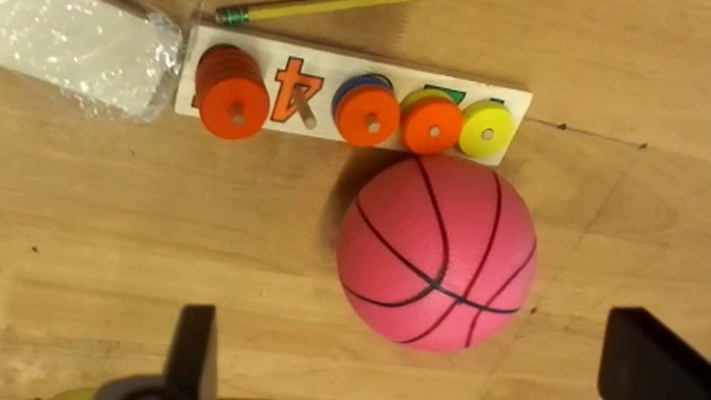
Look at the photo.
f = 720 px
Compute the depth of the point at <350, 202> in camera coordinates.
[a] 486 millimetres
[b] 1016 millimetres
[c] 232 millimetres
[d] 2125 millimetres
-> [a] 486 millimetres
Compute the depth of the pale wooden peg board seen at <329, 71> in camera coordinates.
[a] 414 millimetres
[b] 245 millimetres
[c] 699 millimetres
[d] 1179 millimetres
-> [a] 414 millimetres
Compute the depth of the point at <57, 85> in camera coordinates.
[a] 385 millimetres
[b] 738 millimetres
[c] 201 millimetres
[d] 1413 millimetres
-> [a] 385 millimetres
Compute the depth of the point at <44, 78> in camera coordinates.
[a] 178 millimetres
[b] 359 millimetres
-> [b] 359 millimetres
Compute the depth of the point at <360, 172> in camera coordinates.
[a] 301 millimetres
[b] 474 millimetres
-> [b] 474 millimetres
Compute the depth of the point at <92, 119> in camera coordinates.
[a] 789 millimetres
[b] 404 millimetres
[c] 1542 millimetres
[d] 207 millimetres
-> [b] 404 millimetres
